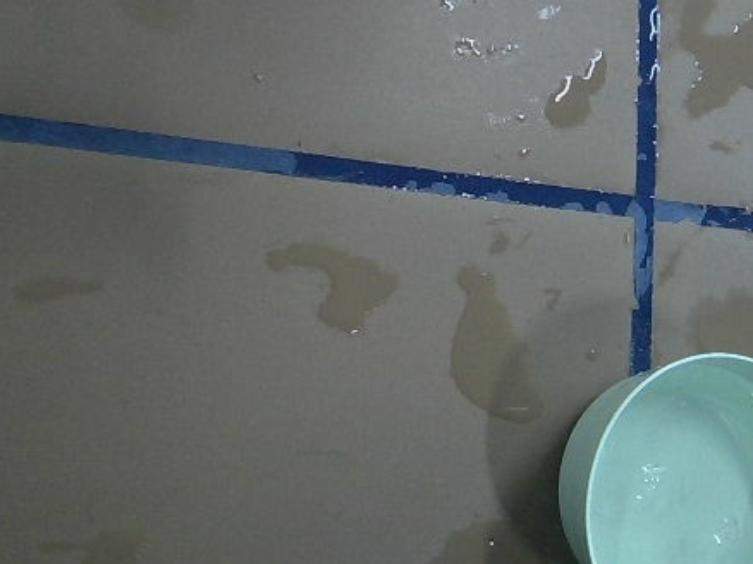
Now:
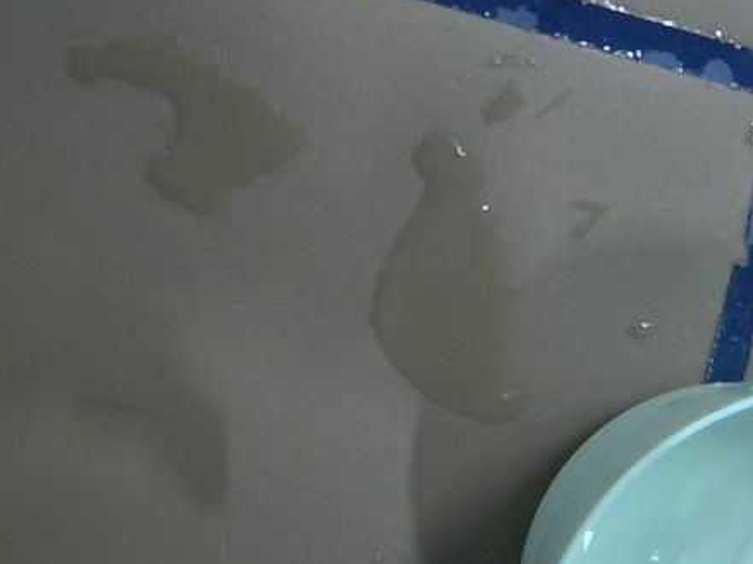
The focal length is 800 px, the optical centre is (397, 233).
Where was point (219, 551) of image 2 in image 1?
[390, 528]
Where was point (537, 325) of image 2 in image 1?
[538, 362]
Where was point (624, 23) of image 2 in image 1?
[551, 190]
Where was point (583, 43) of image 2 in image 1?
[533, 205]
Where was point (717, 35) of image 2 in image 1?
[599, 188]
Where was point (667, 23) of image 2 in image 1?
[573, 187]
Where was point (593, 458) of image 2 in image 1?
[587, 424]
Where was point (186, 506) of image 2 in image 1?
[368, 504]
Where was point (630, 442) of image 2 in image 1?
[606, 409]
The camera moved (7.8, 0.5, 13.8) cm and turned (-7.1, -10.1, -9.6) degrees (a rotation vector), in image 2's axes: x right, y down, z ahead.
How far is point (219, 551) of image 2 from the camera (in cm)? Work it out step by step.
In image 1: (390, 528)
Lens distortion: small
With the camera's turn undone = (390, 528) rotated by (7.1, 10.1, 9.6) degrees = (489, 429)
Disparity in x = 489 − 219 = 270 px
Pixels from centre = 489 − 397 = 92 px
Depth = (focal length × move right − pixels from centre × move ahead) ÷ disparity = (800 × 7.8 − 92 × 13.8) ÷ 270 = (6240 − 1269.6) ÷ 270 = 4970.4 ÷ 270 = 18.4 cm
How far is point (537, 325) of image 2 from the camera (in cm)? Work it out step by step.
In image 1: (538, 362)
Lens distortion: small
With the camera's turn undone = (538, 362) rotated by (7.1, 10.1, 9.6) degrees = (670, 300)
Disparity in x = 670 − 537 = 133 px
Pixels from centre = 670 − 397 = 273 px
Depth = (focal length × move right − pixels from centre × move ahead) ÷ disparity = (800 × 7.8 − 273 × 13.8) ÷ 133 = (6240 − 3767.4) ÷ 133 = 2472.6 ÷ 133 = 18.6 cm
